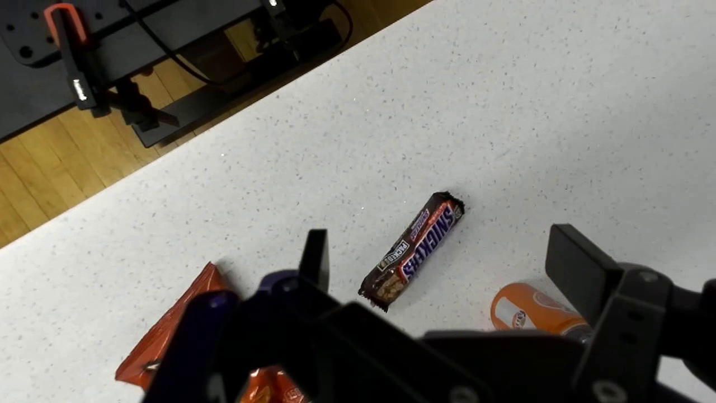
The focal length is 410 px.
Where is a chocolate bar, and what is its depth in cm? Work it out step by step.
Location: (386, 280)
Edges: (370, 300), (454, 197)
Apparent size = √((454 - 370)² + (300 - 197)²) = 133 px
Physical size ≈ 12.1 cm
Depth = focal length · physical size / apparent size = 410 · 12.1 / 133 = 37.3 cm
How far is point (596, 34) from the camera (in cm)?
41.1
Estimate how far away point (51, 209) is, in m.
1.127
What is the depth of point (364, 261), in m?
0.399
